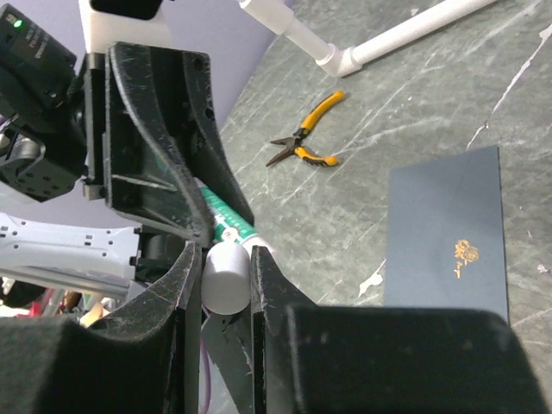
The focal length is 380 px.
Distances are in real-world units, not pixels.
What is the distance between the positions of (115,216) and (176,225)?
655 millimetres

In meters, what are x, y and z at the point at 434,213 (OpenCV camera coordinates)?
(0.158, 0.006, 0.389)

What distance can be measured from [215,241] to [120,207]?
71 millimetres

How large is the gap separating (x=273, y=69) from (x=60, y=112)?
0.513m

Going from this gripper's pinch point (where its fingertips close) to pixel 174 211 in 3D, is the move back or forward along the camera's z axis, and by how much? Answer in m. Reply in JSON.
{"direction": "forward", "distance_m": 0.062}

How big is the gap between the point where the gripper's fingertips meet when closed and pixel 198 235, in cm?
5.4

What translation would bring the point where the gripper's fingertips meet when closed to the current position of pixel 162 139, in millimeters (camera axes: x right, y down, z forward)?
(-45, -55, 54)

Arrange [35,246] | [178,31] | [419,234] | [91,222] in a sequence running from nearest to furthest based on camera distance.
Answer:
[419,234], [35,246], [178,31], [91,222]

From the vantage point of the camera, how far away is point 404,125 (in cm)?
45.3

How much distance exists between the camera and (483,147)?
0.376 meters

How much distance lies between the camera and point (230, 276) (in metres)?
0.107

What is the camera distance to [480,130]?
1.260 ft

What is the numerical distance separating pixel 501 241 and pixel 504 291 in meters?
0.043

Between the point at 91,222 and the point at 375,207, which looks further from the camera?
the point at 91,222

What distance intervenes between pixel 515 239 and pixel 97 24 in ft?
1.163

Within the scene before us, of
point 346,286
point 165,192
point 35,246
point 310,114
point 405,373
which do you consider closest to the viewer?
point 405,373

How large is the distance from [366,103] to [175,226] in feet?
1.248

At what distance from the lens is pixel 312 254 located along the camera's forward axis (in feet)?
1.600

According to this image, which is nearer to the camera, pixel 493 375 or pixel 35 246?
pixel 493 375

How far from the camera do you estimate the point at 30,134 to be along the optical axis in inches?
10.94

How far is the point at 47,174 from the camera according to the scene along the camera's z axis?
303 mm

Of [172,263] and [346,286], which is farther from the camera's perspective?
[172,263]

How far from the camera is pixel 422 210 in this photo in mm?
399

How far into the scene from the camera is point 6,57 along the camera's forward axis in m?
0.228

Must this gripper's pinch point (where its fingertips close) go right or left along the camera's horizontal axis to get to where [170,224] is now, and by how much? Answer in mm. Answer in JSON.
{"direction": "left", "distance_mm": 43}

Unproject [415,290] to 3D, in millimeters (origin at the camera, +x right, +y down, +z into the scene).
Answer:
(135, 81, 376)

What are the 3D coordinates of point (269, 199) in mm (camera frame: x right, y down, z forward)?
(-11, -12, 592)
